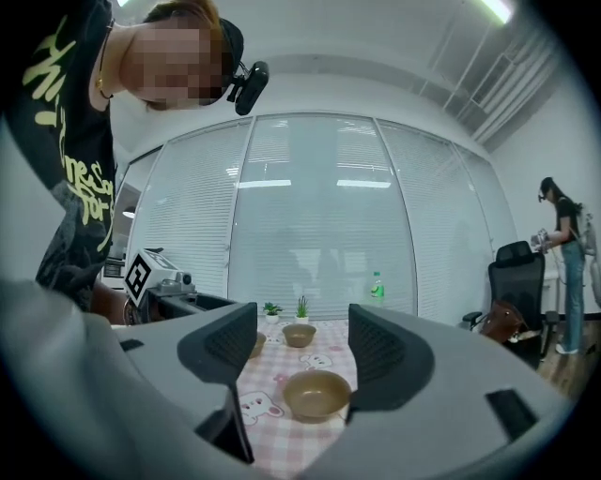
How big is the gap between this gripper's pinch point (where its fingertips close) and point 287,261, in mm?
672

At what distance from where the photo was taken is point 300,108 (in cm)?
106.6

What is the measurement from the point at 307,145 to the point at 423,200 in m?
0.940

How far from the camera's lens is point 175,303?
0.128 metres

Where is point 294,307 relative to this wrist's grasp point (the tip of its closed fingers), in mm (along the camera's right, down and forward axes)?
(-29, 325, 606)

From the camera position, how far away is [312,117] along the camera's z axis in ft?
3.421

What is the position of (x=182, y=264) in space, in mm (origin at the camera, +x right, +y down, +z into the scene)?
(-778, 185, 764)

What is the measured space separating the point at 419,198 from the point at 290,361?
3.848 ft

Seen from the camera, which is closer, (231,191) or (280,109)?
(231,191)

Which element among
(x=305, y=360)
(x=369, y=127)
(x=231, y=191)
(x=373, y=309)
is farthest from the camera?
(x=369, y=127)

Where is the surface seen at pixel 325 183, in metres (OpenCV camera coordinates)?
(0.155, -0.342, 0.866)

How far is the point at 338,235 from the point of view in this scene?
78.9cm

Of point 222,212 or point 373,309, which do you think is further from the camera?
point 222,212

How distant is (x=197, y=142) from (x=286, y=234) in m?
1.327

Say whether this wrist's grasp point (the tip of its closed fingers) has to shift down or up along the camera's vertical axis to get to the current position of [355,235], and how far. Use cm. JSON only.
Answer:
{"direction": "up", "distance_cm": 5.8}

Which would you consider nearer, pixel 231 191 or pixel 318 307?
pixel 318 307

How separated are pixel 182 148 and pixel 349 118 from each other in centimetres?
165.2

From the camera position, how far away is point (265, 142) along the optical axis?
0.974m

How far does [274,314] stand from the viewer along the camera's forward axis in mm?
628

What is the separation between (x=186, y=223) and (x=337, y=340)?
111.8 cm

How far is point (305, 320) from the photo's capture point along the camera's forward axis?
0.581m

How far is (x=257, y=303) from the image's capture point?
0.716 m

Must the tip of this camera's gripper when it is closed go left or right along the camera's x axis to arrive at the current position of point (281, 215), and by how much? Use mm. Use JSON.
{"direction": "left", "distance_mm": 111}

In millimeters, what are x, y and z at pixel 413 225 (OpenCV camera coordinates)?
(717, -72, 764)

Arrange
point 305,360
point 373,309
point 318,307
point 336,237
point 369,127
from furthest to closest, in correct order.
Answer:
point 369,127, point 336,237, point 318,307, point 305,360, point 373,309

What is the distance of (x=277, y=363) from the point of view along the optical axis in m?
0.307

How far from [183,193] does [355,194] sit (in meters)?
1.263
